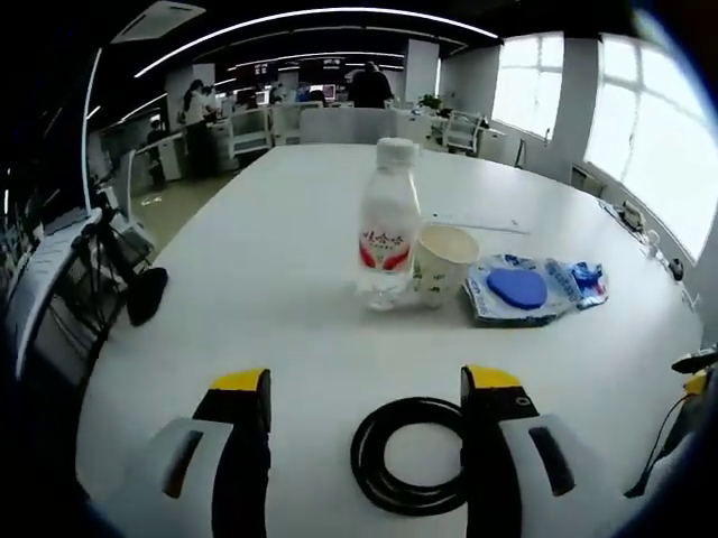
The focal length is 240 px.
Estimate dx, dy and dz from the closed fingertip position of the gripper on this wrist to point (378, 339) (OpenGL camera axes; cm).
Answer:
(1.5, -2.3, -10.8)

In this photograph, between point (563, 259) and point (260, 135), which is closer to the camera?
point (563, 259)

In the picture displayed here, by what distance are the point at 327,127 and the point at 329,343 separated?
954 millimetres

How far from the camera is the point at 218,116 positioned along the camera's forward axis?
2.266m

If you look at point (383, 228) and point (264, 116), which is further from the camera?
point (264, 116)

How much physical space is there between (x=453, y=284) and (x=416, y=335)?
6.6 centimetres

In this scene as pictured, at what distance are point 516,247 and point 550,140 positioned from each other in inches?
122.07

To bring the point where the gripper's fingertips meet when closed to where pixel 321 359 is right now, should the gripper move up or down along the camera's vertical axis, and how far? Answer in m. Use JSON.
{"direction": "down", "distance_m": 0.037}

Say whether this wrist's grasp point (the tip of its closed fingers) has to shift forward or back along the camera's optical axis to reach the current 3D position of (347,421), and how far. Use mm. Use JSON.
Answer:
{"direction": "forward", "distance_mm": 42}

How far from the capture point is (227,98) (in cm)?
224.5

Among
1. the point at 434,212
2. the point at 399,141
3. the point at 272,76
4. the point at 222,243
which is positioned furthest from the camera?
the point at 272,76

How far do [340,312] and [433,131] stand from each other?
328.9 cm

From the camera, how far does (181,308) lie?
23.2cm

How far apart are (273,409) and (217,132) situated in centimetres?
344.5

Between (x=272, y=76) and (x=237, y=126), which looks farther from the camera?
(x=272, y=76)

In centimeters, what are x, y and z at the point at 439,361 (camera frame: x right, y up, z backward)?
(7.2, -9.4, -21.4)

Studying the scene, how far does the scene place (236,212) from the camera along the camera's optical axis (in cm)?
41.4

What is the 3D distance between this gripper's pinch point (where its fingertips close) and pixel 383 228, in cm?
10.4

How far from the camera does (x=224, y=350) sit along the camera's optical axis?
0.203 metres

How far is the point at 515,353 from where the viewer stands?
0.713ft

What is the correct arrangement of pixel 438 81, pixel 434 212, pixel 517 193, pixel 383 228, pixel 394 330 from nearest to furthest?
pixel 383 228 → pixel 394 330 → pixel 434 212 → pixel 517 193 → pixel 438 81

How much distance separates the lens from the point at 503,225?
16.96 inches

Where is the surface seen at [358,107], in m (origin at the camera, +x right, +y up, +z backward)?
(-0.090, 1.767, -2.189)

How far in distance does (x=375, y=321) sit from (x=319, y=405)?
107 mm

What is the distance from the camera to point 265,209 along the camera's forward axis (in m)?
0.424

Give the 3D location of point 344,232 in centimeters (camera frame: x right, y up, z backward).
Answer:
(-3.4, 5.4, -37.2)

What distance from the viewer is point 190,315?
0.228m
